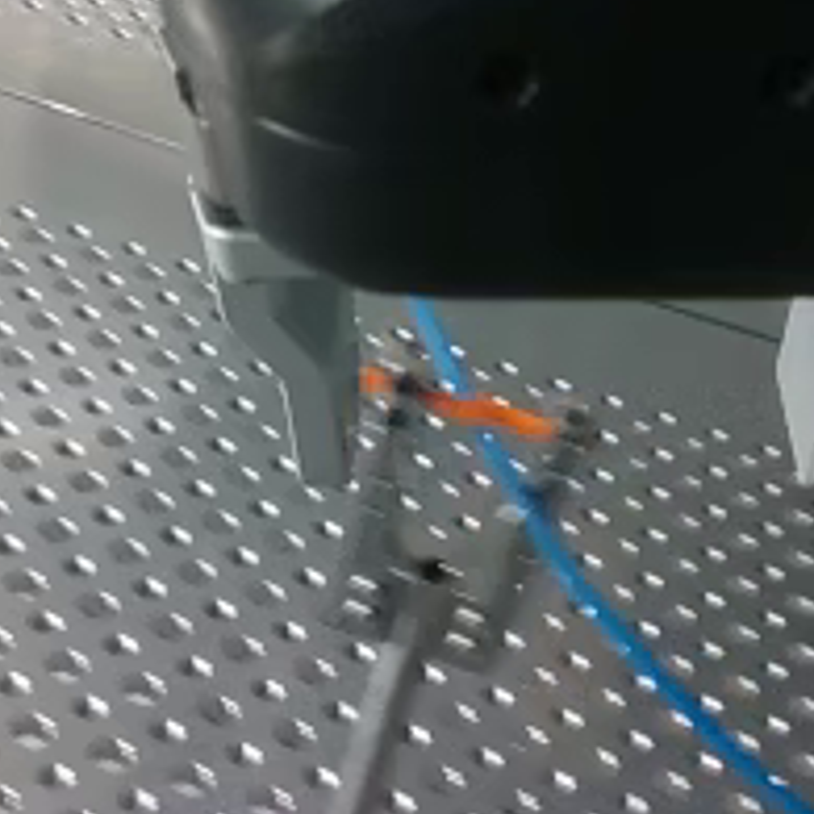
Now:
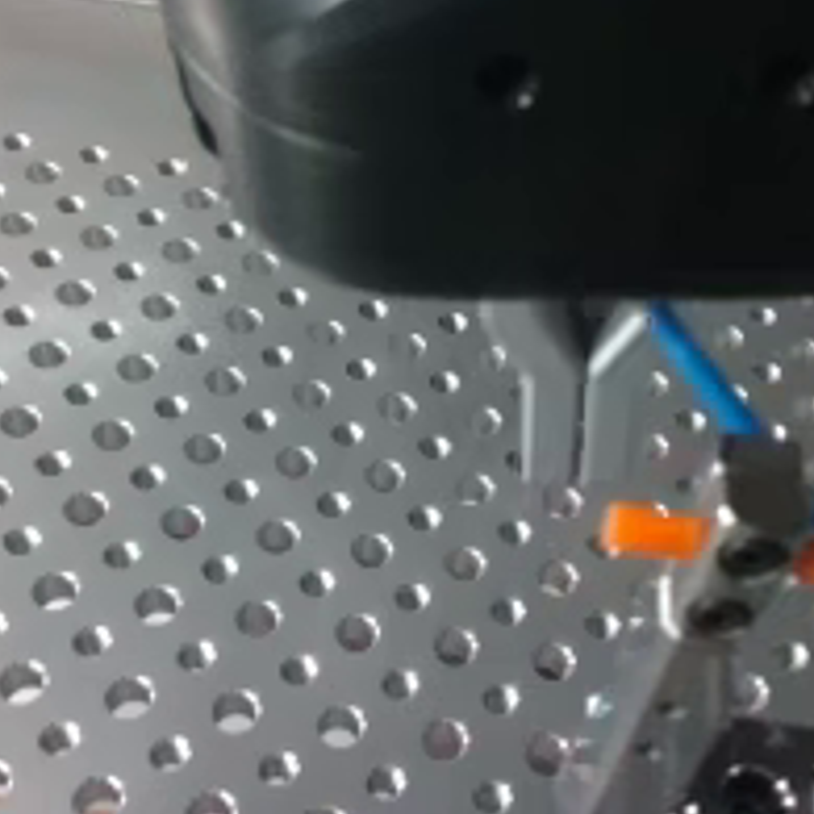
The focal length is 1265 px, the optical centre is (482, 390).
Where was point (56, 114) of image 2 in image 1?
[104, 215]
